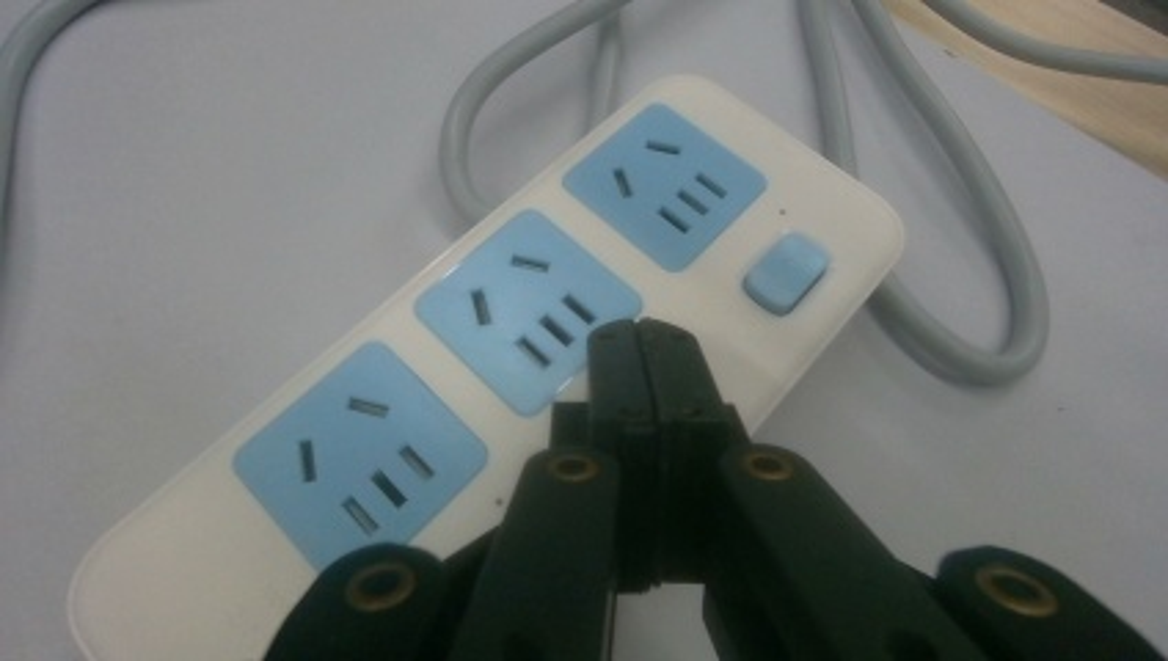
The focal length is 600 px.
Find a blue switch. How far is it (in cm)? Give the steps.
Pixel: (786, 274)
Edges: (766, 252), (805, 291)
Size in the image = sqrt((805 - 766)**2 + (291 - 252)**2) = 55 px
Actual size ~ 1.1 cm
Depth = focal length * actual size / size in the image = 600 * 1.1 / 55 = 12.0 cm
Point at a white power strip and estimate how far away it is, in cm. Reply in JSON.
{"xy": [455, 400], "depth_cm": 11.1}
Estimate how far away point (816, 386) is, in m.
0.146
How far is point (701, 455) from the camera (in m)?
0.076
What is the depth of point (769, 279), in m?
0.122
